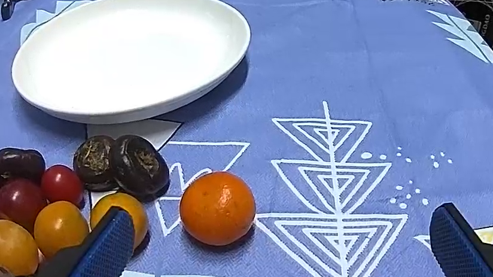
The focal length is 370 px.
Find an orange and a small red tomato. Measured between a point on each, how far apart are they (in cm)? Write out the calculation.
Orange: at (216, 206), depth ≈ 19.7 cm
Small red tomato: at (60, 184), depth ≈ 20.6 cm
Gap across the image ≈ 11.0 cm
Depth gap = 20.6 − 19.7 = 0.9 cm
Total distance = √(gap across the image² + depth gap²) = √(11.0² + 0.9²) = 11.0 cm
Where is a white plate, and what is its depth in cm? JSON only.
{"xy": [127, 57], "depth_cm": 37.3}
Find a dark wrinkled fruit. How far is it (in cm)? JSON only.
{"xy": [140, 171], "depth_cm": 22.6}
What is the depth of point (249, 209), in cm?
20.4
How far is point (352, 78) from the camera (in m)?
0.375
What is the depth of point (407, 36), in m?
0.460
